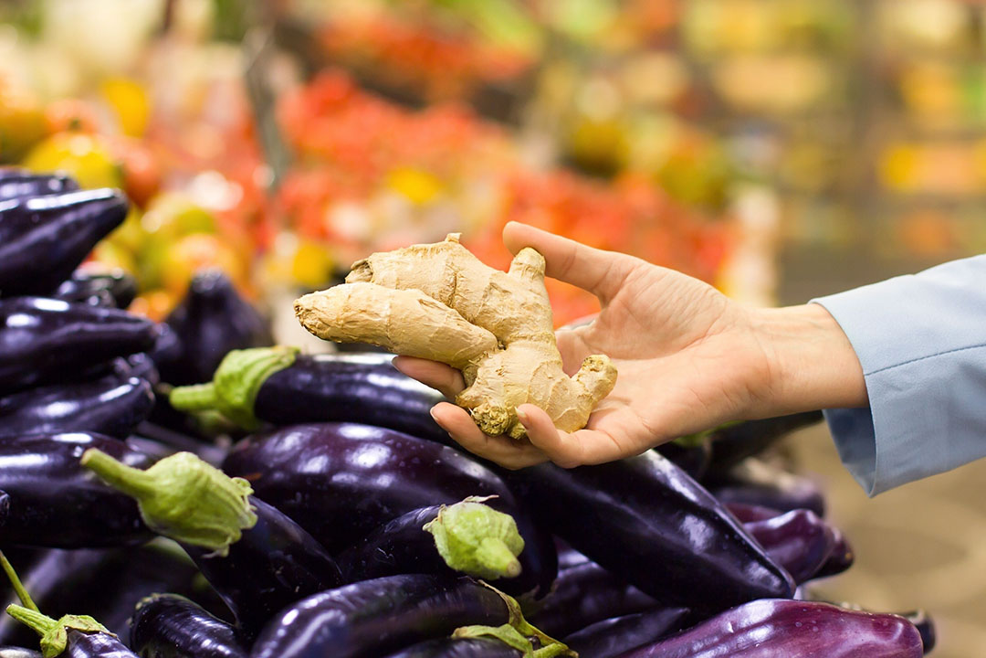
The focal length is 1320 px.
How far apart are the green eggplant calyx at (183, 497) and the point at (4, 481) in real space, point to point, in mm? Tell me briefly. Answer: Straight line: 106 millimetres.
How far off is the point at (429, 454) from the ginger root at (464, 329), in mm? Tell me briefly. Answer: About 61 millimetres apart.
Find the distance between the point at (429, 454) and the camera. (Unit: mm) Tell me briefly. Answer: That's 564 millimetres.
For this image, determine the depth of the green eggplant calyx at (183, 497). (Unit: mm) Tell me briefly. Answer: It's 476 millimetres away.
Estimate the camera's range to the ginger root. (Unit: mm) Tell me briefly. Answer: The ginger root sits about 539 millimetres away.
